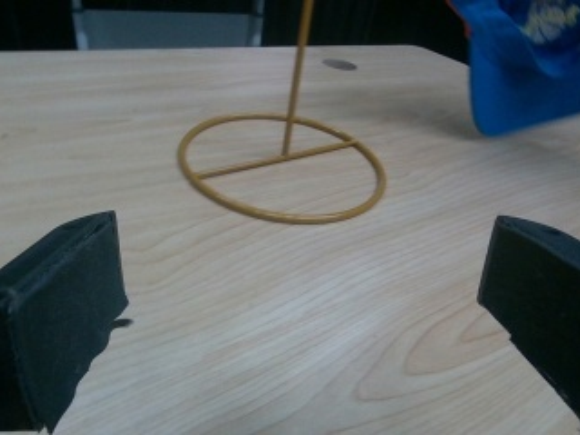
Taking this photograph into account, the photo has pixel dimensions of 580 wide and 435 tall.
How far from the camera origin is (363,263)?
0.751ft

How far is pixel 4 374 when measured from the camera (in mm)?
55

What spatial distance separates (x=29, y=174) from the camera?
0.243 m

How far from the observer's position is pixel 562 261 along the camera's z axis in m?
0.076

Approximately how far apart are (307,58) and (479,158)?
11.36 inches

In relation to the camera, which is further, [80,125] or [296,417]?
[80,125]

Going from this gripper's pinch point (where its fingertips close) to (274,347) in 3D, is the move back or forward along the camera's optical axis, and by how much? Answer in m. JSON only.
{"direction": "forward", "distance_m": 0.061}

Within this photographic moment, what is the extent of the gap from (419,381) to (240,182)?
16.7cm

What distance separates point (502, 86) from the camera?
378 millimetres

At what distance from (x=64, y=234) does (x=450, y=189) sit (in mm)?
296

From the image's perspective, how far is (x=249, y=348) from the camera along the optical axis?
172mm

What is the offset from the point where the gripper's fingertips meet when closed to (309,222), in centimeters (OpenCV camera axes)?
(0.9, -0.5, 13.5)

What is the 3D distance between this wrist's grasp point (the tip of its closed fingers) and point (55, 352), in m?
0.067

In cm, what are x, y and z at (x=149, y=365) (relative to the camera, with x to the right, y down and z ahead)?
(-5.7, 6.0, 15.7)

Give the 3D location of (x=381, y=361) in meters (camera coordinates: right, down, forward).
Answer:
(0.041, 0.064, 0.178)

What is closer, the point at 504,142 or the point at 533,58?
the point at 533,58

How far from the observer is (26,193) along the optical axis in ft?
0.751

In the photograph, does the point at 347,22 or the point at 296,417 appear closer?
the point at 296,417

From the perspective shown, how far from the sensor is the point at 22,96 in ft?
1.081

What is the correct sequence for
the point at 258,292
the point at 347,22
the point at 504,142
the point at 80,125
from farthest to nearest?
the point at 347,22 → the point at 504,142 → the point at 80,125 → the point at 258,292

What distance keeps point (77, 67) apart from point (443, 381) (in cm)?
43.5

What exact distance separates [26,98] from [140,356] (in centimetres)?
28.9

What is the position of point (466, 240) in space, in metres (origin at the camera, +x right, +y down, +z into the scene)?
(0.115, 0.015, 0.265)

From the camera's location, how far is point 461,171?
347 mm

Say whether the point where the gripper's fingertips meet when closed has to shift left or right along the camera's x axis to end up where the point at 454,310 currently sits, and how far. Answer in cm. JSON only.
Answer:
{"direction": "right", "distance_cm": 8.3}

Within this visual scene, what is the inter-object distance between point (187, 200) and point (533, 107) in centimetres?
34.4

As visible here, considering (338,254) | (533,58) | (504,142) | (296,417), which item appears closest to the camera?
(296,417)
